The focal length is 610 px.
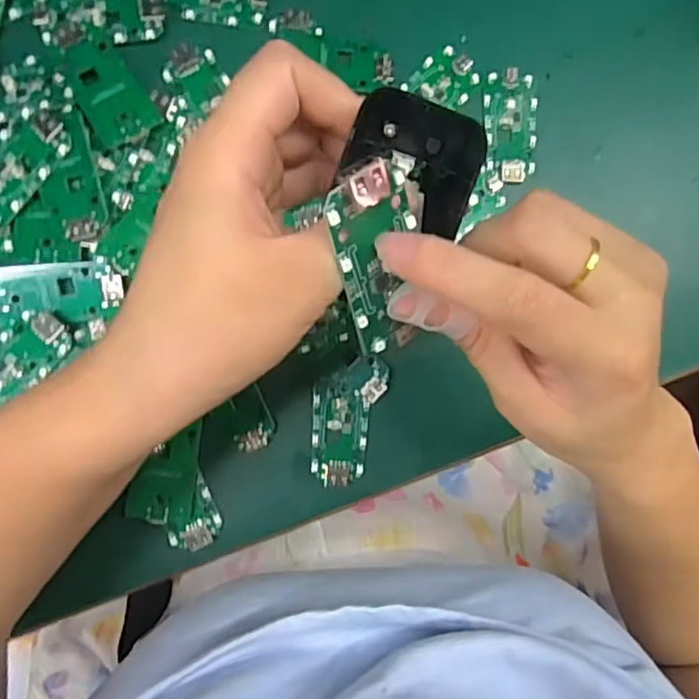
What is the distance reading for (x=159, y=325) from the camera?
17.7cm

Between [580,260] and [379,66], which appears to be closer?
[580,260]

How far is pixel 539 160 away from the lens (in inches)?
13.63

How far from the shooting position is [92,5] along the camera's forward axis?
337 millimetres

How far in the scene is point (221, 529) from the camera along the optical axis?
0.34 meters

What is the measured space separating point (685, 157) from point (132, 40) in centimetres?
31.9

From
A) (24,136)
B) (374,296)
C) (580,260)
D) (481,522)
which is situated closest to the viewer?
(580,260)

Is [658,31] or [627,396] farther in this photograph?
[658,31]

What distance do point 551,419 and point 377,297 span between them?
0.232ft

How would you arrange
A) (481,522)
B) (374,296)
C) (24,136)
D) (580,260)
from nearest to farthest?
(580,260), (374,296), (24,136), (481,522)

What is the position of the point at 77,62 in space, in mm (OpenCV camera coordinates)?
(-136, -145, 332)

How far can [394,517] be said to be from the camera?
1.201 feet

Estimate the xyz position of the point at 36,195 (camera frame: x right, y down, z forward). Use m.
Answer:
(-0.156, -0.077, 0.331)

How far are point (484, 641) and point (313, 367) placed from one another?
7.19 inches

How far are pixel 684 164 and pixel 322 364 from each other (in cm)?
24.9

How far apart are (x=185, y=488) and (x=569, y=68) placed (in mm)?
322

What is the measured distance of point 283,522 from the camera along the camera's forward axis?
343 millimetres

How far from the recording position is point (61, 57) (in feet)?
1.09

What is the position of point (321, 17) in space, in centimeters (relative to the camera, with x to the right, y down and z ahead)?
(-1.3, -18.2, 34.3)

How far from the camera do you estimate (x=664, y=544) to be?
24.0 centimetres

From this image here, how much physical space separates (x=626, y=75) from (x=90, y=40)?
29.6 cm

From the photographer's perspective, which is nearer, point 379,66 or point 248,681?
point 248,681

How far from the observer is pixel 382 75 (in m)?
0.34
